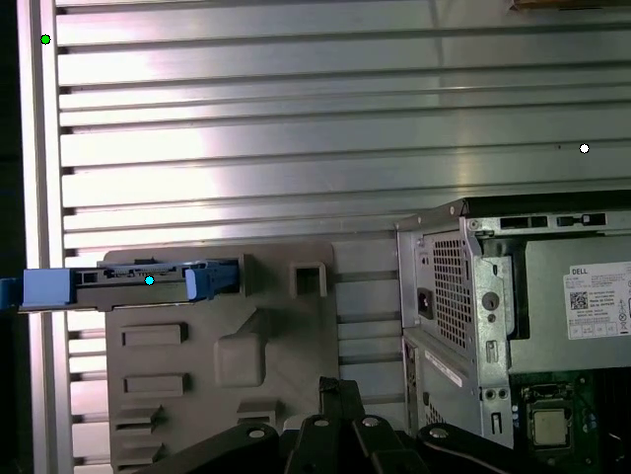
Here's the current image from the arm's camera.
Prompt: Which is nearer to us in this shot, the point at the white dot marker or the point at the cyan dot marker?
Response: the point at the cyan dot marker

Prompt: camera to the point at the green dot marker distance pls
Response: roughly 0.380 meters

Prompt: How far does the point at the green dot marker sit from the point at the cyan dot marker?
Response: roughly 0.321 meters

